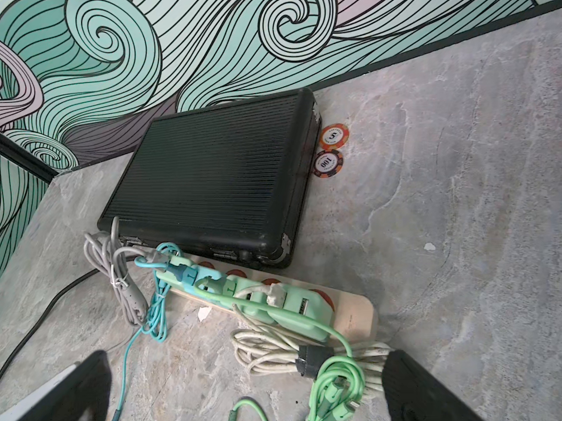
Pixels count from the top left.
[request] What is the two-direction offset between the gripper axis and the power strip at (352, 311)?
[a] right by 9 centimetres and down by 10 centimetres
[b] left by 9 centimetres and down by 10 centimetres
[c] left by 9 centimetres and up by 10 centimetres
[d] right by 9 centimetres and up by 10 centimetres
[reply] a
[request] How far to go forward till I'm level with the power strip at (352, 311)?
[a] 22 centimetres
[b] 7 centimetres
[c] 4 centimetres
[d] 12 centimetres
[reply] d
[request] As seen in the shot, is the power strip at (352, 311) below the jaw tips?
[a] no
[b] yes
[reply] a
